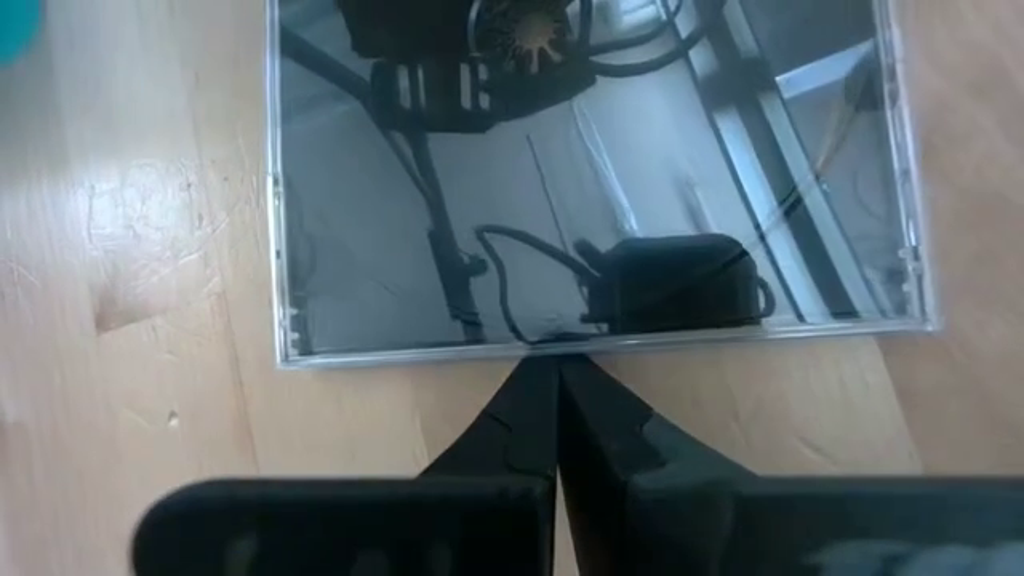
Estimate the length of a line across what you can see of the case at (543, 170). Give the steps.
Actual span ≈ 13.4 cm
Endpoints: (270, 185), (914, 151)
Apparent span = √((914 − 270)² + (185 − 151)²) = 645 px
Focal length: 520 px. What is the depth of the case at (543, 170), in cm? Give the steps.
Depth = focal length × actual span ÷ apparent span = 520 × 13.4 ÷ 645 = 10.8 cm
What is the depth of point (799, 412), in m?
0.088
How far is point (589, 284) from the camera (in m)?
0.107
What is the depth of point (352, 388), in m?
0.114
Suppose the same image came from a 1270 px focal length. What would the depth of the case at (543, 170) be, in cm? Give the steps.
Depth = focal length × actual span ÷ apparent span = 1270 × 13.4 ÷ 645 = 26.4 cm
